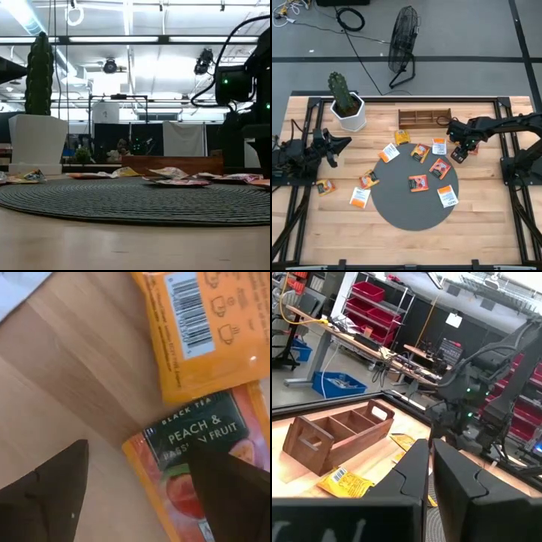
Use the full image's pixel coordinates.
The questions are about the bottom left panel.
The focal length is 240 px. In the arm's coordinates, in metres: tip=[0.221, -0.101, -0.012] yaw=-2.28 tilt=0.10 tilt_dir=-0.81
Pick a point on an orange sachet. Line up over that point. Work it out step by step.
Orange sachet: pixel (232, 327)
Spot straight below the gripper: (141, 449)
Error right in the image ~ 0.034 m
Error up in the image ~ 0.052 m
Image right, in the arm's axes = (cos(yaw), sin(yaw)) = (cos(-2.28), sin(-2.28)) = (-0.651, -0.759)
Image up, in the arm's axes = (-sin(yaw), cos(yaw)) = (0.759, -0.651)
Move = error right * image right + error up * image up = 0.034 * (-0.651, -0.759) + 0.052 * (0.759, -0.651) = (0.017, -0.060) m
Target = tip + move = (0.221, -0.101) + (0.017, -0.060) = (0.238, -0.161) m
Length of the move = sqrt(0.017**2 + (-0.060)**2) = 0.062 m
Lined up before the move (within 0.02 m)? 0.062 >= 0.02, so no
